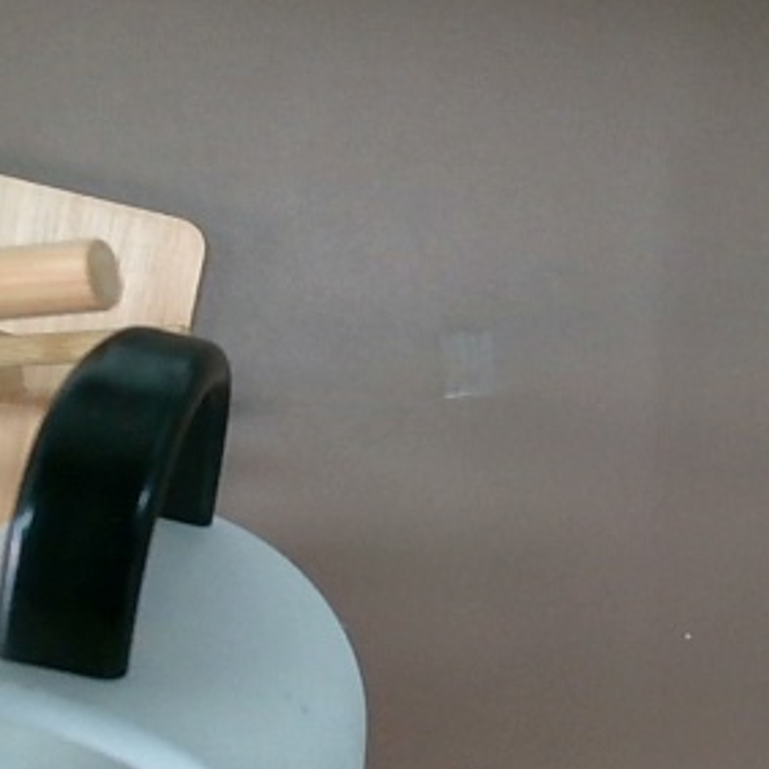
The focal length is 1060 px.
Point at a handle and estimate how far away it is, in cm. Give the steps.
Pixel: (102, 497)
Edges: (67, 673), (165, 332)
Size in pixels = √((165 - 67)² + (673 - 332)²) = 355 px
Real size ≈ 4.5 cm
Distance = focal length · real size / size in pixels = 1060 · 4.5 / 355 = 13.4 cm
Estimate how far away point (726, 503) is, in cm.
51.6
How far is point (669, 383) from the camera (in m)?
0.506
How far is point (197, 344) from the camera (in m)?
0.141
